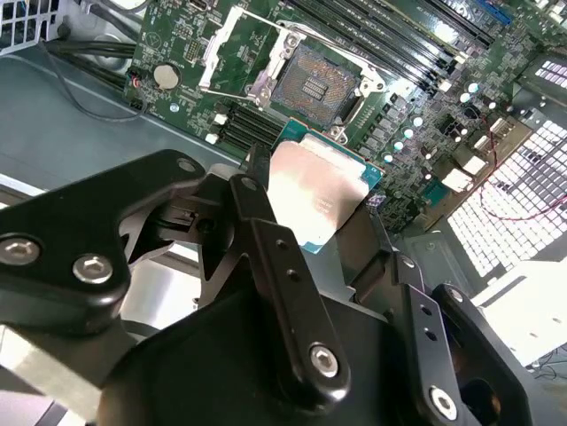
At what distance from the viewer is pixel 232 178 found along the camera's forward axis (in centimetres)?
11.2

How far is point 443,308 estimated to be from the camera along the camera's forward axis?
108mm

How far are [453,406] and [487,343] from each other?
0.036 metres

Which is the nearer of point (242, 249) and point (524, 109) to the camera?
point (242, 249)

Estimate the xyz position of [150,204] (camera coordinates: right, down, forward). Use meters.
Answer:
(-0.033, -0.002, 0.087)

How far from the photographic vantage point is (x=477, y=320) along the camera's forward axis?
10.3 centimetres

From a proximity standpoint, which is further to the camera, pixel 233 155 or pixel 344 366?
pixel 233 155

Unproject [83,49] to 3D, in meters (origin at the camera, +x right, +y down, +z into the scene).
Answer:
(-0.166, -0.135, 0.290)

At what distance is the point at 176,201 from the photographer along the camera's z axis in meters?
0.100

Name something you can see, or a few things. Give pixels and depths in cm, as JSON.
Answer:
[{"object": "cpu", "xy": [316, 188], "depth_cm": 14.8}]

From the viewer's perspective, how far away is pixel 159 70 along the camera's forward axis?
0.937ft

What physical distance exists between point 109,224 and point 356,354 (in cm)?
6.0

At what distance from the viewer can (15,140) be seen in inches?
8.18

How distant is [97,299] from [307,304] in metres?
0.040

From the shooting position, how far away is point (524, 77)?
28.2cm

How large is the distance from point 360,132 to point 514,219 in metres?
0.141

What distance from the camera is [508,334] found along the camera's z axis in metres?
0.247

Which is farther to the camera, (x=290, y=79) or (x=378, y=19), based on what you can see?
(x=290, y=79)
